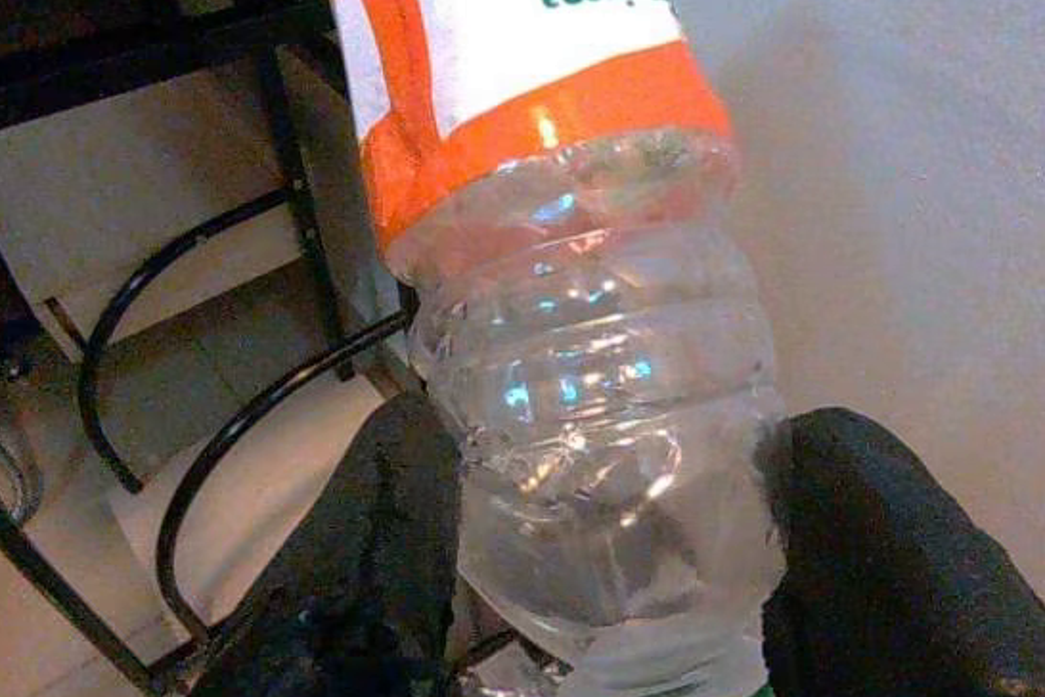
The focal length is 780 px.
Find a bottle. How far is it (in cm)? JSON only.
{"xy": [590, 337], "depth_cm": 8.7}
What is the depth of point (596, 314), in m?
0.087
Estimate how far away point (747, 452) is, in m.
0.090
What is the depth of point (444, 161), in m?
0.087
